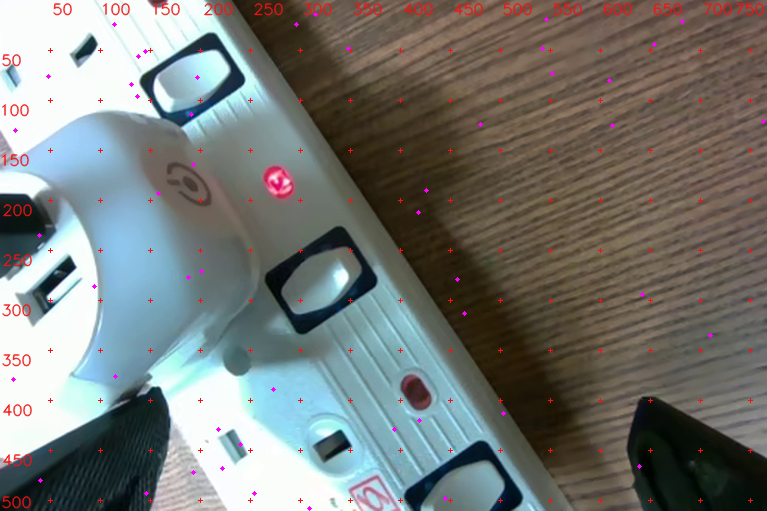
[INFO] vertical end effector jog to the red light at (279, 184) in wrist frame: 39 millimetres up
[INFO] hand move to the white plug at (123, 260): 44 millimetres to the left / 37 millimetres up / 3 millimetres back
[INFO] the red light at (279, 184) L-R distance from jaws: 26 millimetres to the left
